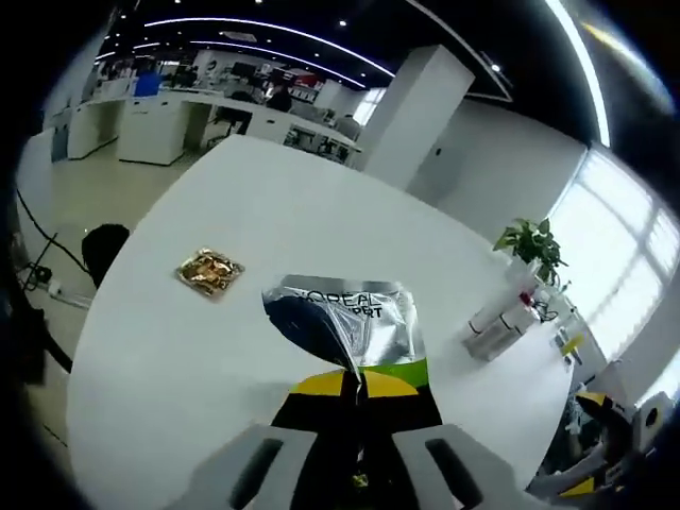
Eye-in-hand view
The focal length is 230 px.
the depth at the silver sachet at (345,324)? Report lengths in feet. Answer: About 0.4 feet.
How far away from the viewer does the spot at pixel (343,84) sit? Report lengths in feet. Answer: Looks like 14.5 feet.
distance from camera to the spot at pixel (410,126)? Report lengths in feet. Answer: I'd say 7.4 feet.
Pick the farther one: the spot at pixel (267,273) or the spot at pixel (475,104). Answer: The spot at pixel (475,104) is more distant.
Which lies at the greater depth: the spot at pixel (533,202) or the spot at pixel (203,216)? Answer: I think the spot at pixel (533,202).
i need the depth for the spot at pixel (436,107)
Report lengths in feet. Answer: Close to 6.8 feet.
